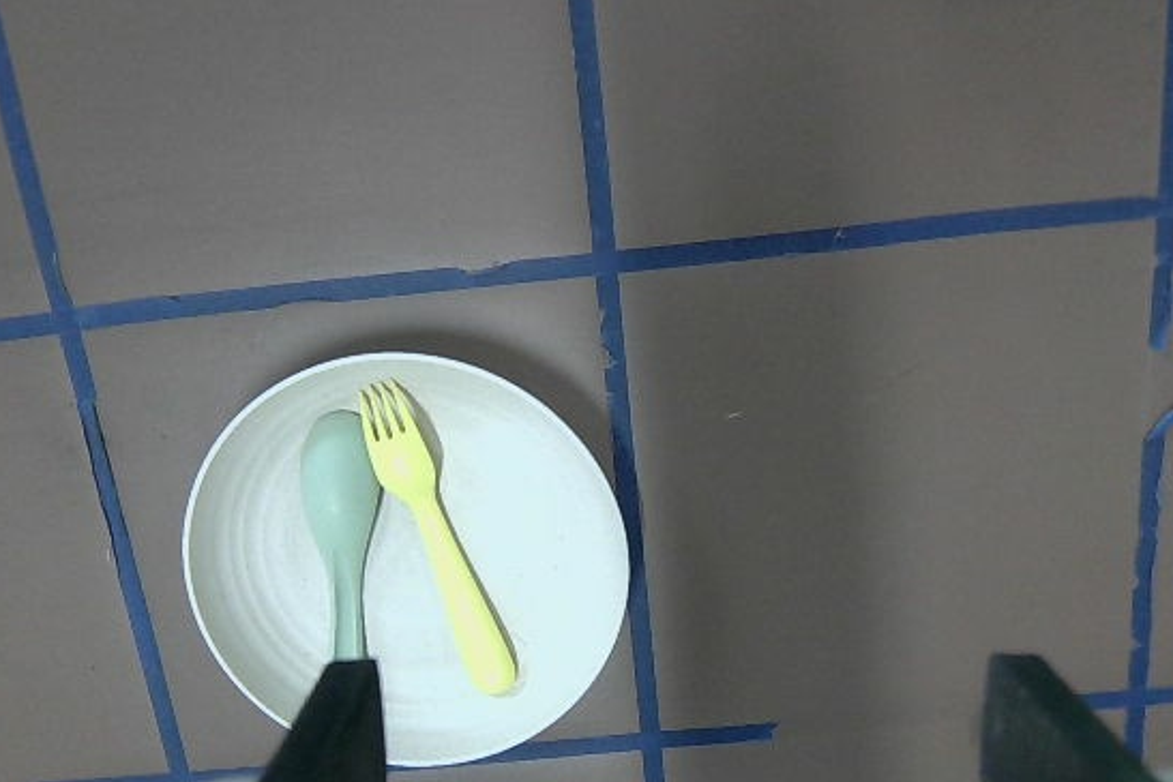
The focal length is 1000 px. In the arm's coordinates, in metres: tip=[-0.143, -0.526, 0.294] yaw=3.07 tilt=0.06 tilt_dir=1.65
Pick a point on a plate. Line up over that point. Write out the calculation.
Plate: at (528, 495)
Going straight down, the gripper lands at: (644, 351)
Gap right in the picture ≈ -0.053 m
Gap up in the picture ≈ -0.067 m
Picture right, in the arm's axes = (cos(yaw), sin(yaw)) = (cos(3.07), sin(3.07)) = (-0.997, 0.072)
Picture up, in the arm's axes = (-sin(yaw), cos(yaw)) = (-0.072, -0.997)
Move = gap right · picture right + gap up · picture up = -0.053 · (-0.997, 0.072) + (-0.067) · (-0.072, -0.997) = (0.058, 0.063) m
New position = tip + move = (-0.143, -0.526) + (0.058, 0.063) = (-0.085, -0.463) m
Distance to move = √(0.058² + 0.063²) = 0.086 m
Lined up before moving (within 0.02 m)? 0.086 ≥ 0.02, so no
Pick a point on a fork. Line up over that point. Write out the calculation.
Fork: at (404, 463)
Going straight down, the gripper lands at: (644, 351)
Gap right in the picture ≈ -0.105 m
Gap up in the picture ≈ -0.045 m
Picture right, in the arm's axes = (cos(yaw), sin(yaw)) = (cos(3.07), sin(3.07)) = (-0.997, 0.072)
Picture up, in the arm's axes = (-sin(yaw), cos(yaw)) = (-0.072, -0.997)
Move = gap right · picture right + gap up · picture up = -0.105 · (-0.997, 0.072) + (-0.045) · (-0.072, -0.997) = (0.108, 0.037) m
New position = tip + move = (-0.143, -0.526) + (0.108, 0.037) = (-0.035, -0.489) m
Distance to move = √(0.108² + 0.037²) = 0.114 m
Lined up before moving (within 0.02 m)? 0.114 ≥ 0.02, so no
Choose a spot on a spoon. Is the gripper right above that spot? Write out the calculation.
Spoon: at (342, 493)
Going straight down, the gripper lands at: (644, 351)
Gap right in the picture ≈ -0.134 m
Gap up in the picture ≈ -0.058 m
Picture right, in the arm's axes = (cos(yaw), sin(yaw)) = (cos(3.07), sin(3.07)) = (-0.997, 0.072)
Picture up, in the arm's axes = (-sin(yaw), cos(yaw)) = (-0.072, -0.997)
Move = gap right · picture right + gap up · picture up = -0.134 · (-0.997, 0.072) + (-0.058) · (-0.072, -0.997) = (0.138, 0.048) m
New position = tip + move = (-0.143, -0.526) + (0.138, 0.048) = (-0.005, -0.478) m
Distance to move = √(0.138² + 0.048²) = 0.146 m
Lined up (within 0.02 m)? 0.146 ≥ 0.02, so no
